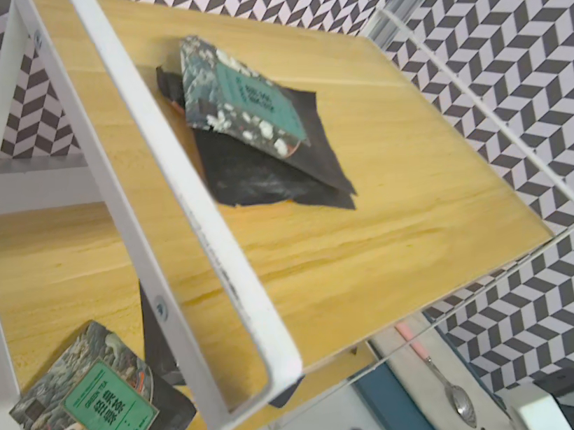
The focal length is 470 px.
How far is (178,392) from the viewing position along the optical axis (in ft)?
1.003

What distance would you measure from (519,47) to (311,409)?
0.539m

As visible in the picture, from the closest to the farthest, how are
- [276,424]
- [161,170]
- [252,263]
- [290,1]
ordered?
1. [161,170]
2. [252,263]
3. [276,424]
4. [290,1]

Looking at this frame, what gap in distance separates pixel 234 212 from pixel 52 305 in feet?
0.559

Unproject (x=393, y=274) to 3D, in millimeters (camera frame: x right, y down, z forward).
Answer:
(42, 23, 224)

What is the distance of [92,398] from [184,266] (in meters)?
0.164

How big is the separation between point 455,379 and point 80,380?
608 millimetres

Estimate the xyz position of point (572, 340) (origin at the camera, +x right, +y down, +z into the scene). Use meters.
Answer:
(0.364, 0.152, 0.771)

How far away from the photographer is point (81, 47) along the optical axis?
0.178 meters

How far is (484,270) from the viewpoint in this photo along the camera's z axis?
0.274 metres

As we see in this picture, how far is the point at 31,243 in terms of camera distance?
11.61 inches

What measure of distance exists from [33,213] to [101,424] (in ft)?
0.472

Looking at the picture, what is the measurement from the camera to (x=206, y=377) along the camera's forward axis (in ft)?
0.446

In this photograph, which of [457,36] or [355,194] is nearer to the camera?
[355,194]

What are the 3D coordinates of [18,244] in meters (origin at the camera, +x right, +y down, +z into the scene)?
(-0.181, 0.021, 0.289)

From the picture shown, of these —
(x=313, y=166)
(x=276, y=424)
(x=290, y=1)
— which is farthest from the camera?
(x=290, y=1)

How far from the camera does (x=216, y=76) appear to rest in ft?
0.699

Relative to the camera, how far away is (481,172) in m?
0.351

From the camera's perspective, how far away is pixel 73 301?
0.292 metres

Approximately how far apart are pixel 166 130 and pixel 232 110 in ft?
0.206

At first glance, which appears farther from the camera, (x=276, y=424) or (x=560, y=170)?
(x=560, y=170)

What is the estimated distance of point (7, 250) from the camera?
0.282 m
